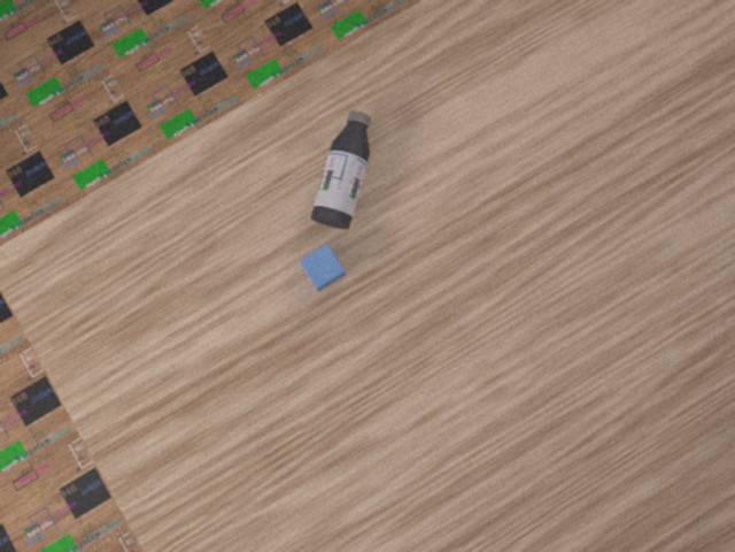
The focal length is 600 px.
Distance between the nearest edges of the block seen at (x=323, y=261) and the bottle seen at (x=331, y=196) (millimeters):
28
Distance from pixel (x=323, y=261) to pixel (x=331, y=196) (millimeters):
83
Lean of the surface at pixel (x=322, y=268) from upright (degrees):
90
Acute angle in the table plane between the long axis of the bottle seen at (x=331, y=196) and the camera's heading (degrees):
20
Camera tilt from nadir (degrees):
6
